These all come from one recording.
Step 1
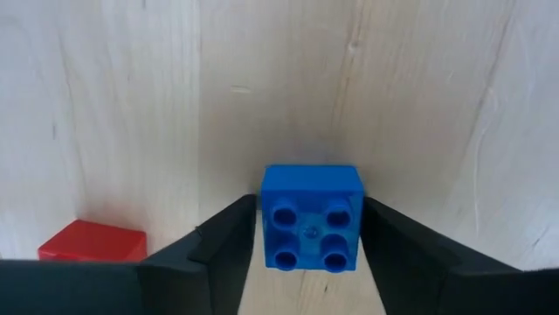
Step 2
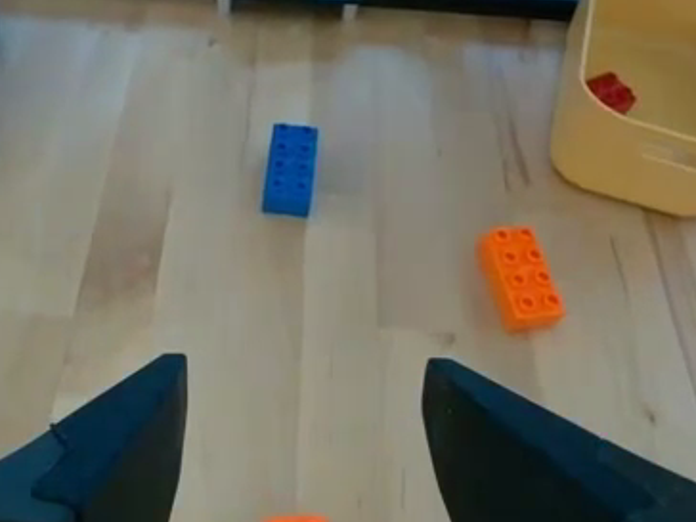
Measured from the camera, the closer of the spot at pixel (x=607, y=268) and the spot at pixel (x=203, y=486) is the spot at pixel (x=203, y=486).
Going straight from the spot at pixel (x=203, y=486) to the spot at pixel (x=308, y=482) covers 57 mm.
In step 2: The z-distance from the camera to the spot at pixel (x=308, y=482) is 334 mm.
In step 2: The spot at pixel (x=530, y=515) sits 75 mm from the camera.
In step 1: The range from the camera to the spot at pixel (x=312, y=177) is 92 mm.
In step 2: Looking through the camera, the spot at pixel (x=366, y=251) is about 419 mm away.
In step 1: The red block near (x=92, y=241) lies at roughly 111 mm from the camera.
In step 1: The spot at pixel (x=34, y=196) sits 117 mm from the camera.
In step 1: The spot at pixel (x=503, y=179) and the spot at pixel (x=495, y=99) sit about 29 mm from each other.
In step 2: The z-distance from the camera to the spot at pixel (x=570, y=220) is 459 mm.
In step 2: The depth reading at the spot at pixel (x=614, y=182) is 454 mm.
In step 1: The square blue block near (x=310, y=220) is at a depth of 88 mm.
